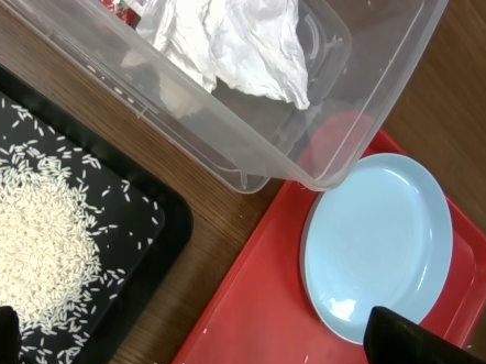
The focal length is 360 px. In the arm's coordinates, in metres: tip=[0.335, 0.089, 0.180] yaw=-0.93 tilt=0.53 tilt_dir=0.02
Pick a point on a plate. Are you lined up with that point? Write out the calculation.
Plate: pixel (378, 234)
Where the gripper would land: (114, 236)
Error right in the image: about 0.261 m
Error up in the image: about -0.009 m
Image right, in the arm's axes = (cos(yaw), sin(yaw)) = (cos(-0.93), sin(-0.93)) = (0.598, -0.802)
Image up, in the arm's axes = (-sin(yaw), cos(yaw)) = (0.802, 0.598)
Move = error right * image right + error up * image up = 0.261 * (0.598, -0.802) + (-0.009) * (0.802, 0.598) = (0.149, -0.215) m
Goal = tip + move = (0.335, 0.089) + (0.149, -0.215) = (0.484, -0.126) m
Length of the move = sqrt(0.149^2 + (-0.215)^2) = 0.262 m
Lined up (within 0.02 m)? 0.262 >= 0.02, so no
